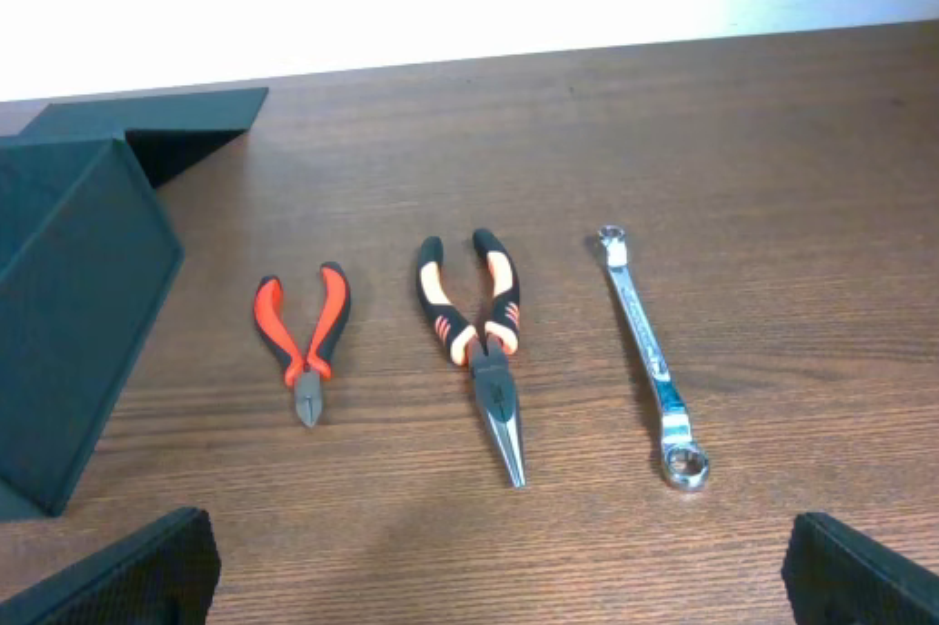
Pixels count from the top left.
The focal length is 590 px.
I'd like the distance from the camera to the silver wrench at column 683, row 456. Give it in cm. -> Around 25.1 cm.
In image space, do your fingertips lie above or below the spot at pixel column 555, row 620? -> In the 2D image, the fingertips are above the spot at pixel column 555, row 620.
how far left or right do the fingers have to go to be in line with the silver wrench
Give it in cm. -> 7.8 cm right, roughly.
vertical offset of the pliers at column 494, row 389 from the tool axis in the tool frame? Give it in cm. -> Go 6.6 cm down.
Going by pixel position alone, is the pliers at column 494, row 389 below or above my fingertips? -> The pliers at column 494, row 389 appears above the fingertips in the image.
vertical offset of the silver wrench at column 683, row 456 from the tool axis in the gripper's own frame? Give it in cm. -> Shift 8.4 cm down.
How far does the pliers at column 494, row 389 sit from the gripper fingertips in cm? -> My estimate: 17.2 cm.
